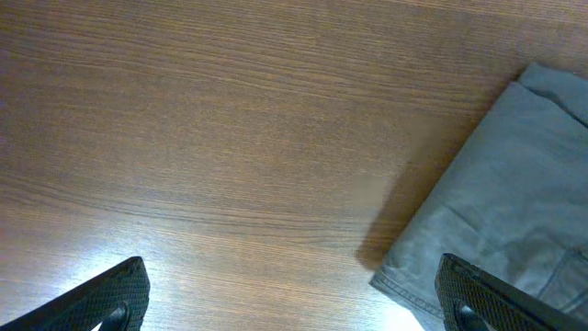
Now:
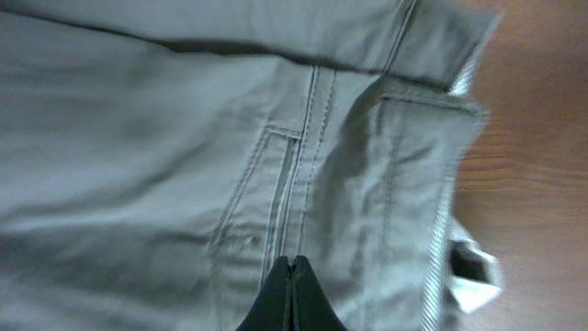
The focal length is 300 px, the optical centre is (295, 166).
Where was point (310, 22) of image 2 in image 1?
out of view
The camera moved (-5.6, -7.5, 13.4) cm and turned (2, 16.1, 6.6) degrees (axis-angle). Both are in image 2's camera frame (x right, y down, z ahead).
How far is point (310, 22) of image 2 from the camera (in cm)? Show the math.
In image 1: out of view, so can't triangulate
Estimated depth ≈ 18.7 cm
